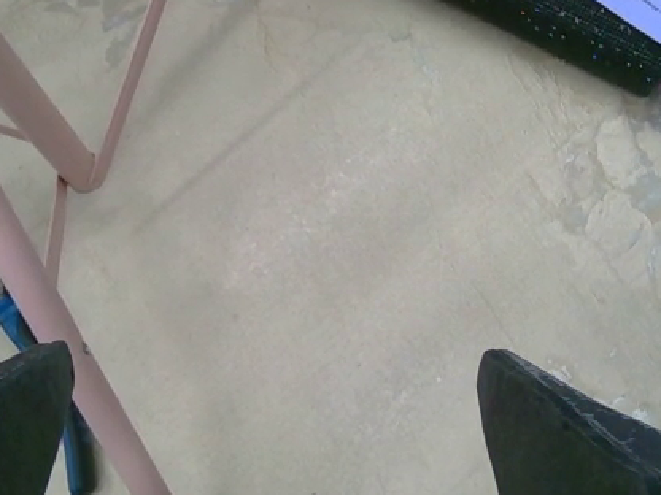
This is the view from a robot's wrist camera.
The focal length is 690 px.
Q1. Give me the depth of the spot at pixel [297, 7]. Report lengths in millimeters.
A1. Approx. 434 mm

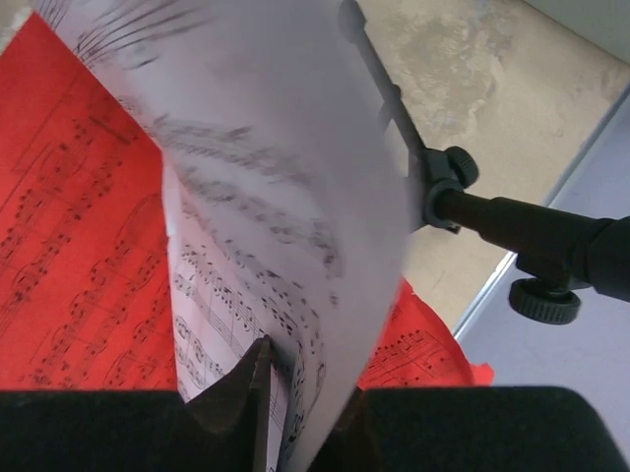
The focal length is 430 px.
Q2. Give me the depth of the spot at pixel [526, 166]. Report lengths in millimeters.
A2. Approx. 346 mm

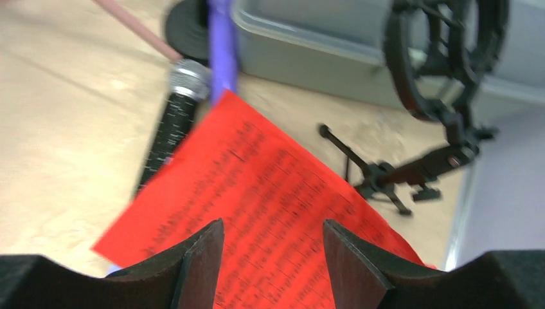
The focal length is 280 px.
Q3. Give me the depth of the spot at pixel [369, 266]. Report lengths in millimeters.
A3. Approx. 76 mm

